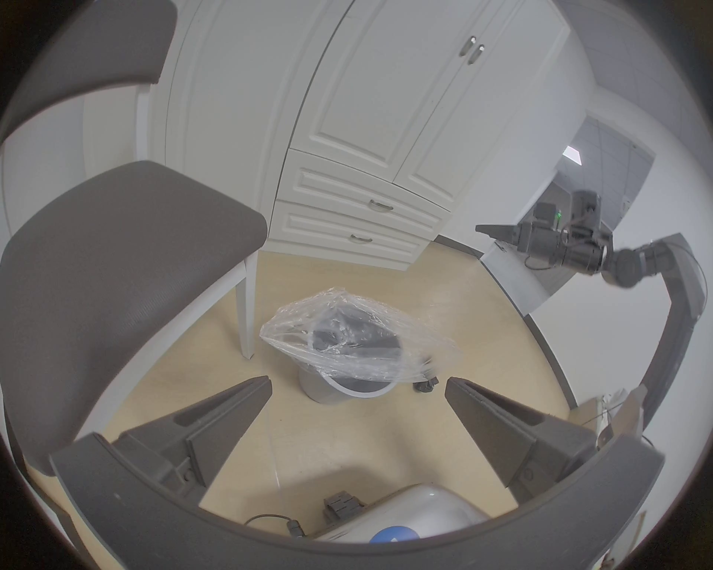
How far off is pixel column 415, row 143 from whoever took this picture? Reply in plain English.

The z-distance from the camera to pixel column 415, row 143 is 22.8 inches.

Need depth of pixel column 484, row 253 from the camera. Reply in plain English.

The distance from the camera to pixel column 484, row 253 is 88.6 inches.

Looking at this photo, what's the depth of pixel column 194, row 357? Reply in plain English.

The z-distance from the camera to pixel column 194, row 357 is 16.1 inches.

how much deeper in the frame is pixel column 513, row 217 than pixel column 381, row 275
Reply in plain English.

Pixel column 513, row 217 sits deeper in the scene than pixel column 381, row 275, by 30.0 inches.

